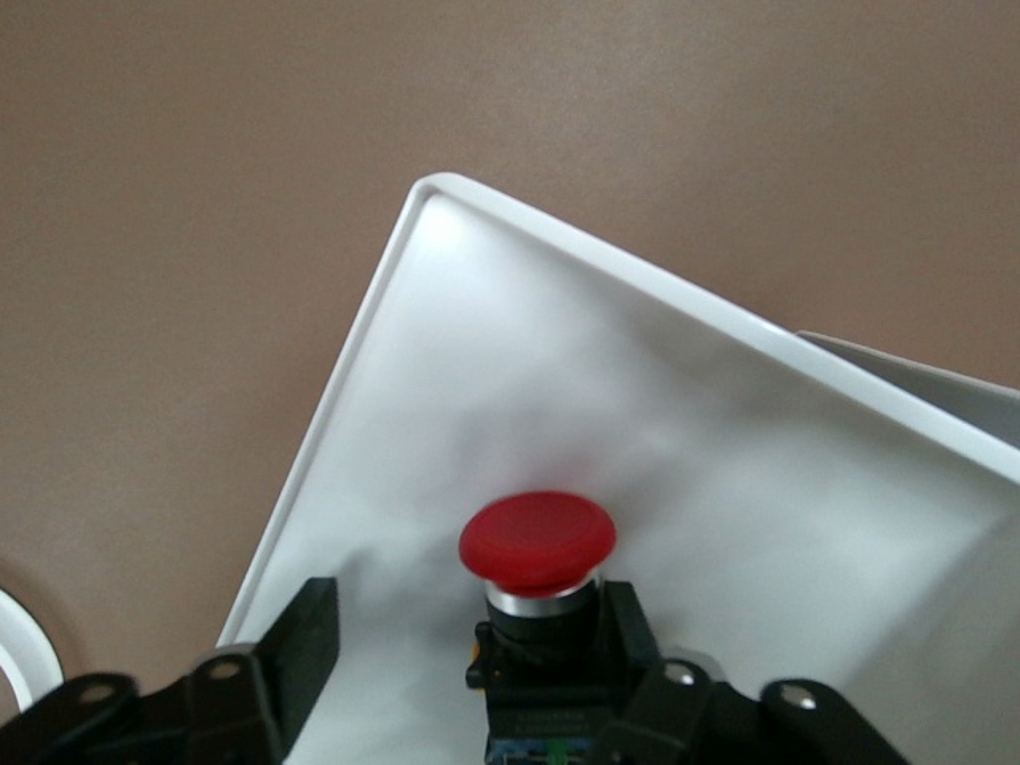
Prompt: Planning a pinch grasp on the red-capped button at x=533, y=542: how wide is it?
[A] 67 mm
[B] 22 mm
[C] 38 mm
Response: [C]

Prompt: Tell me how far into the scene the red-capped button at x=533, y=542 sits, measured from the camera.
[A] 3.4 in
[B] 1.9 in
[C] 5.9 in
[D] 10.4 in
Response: [C]

